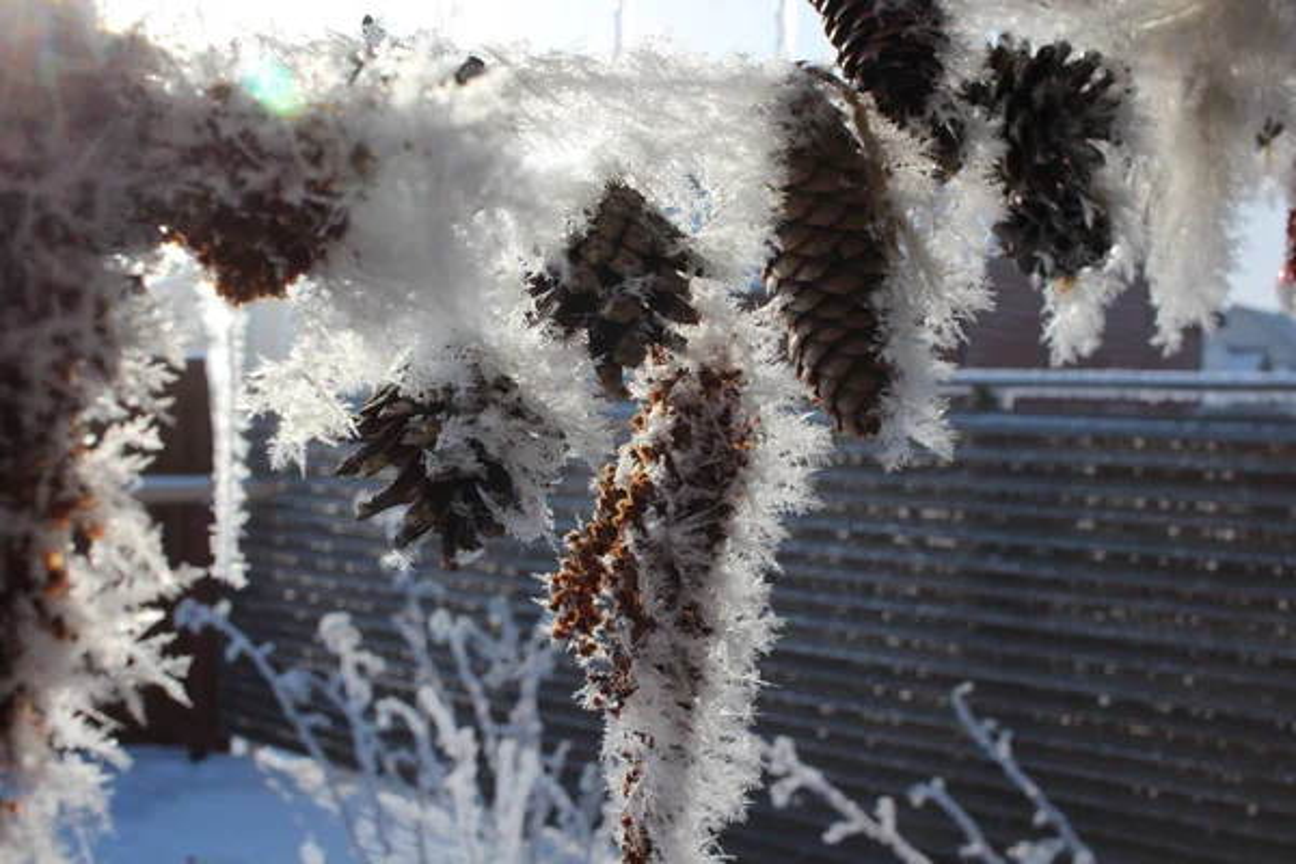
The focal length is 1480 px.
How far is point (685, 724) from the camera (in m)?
0.44
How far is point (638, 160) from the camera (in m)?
0.44
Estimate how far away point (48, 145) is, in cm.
41.3
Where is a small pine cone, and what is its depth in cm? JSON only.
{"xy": [830, 264], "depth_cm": 44.8}
